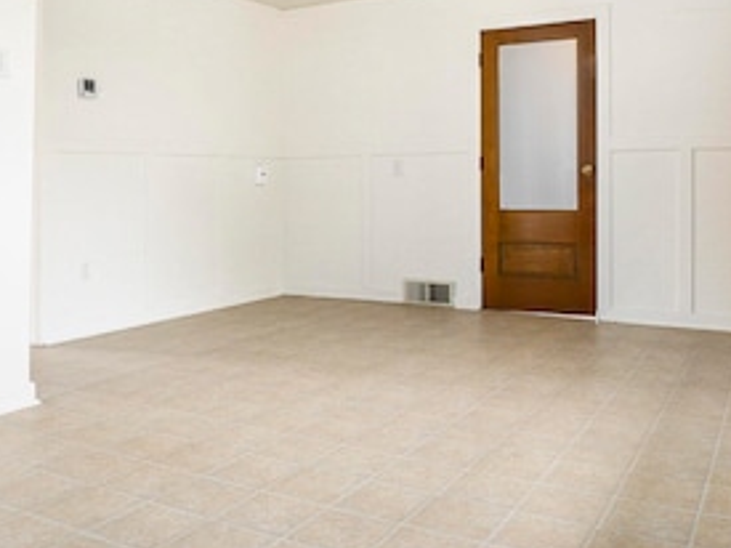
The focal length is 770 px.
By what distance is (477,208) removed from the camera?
6080mm

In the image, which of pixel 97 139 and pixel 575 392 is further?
pixel 97 139

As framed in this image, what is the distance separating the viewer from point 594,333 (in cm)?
519

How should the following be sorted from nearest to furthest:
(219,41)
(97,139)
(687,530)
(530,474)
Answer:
(687,530) < (530,474) < (97,139) < (219,41)

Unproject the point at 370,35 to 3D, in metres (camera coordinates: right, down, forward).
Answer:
(0.04, -2.04, 6.38)

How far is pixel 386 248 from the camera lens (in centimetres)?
655

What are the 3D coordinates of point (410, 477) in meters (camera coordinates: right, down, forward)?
(0.15, 0.68, 2.74)

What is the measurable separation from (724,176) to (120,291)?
4210mm

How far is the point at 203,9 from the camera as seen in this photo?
19.6 feet

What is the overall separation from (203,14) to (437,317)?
9.89 feet

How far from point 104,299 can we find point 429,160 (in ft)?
8.95

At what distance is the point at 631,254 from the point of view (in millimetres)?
5525

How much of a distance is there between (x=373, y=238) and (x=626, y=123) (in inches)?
89.4

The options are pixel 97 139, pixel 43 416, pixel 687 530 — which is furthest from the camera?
pixel 97 139

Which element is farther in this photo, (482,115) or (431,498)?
(482,115)

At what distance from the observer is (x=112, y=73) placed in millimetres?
5186

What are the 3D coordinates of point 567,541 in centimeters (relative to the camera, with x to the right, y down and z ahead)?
(57, 74, 226)

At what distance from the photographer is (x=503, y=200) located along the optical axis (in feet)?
19.6

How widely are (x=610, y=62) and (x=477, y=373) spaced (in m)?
2.65

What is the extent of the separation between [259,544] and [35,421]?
5.11ft

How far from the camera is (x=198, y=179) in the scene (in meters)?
6.04

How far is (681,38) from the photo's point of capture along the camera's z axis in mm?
5158
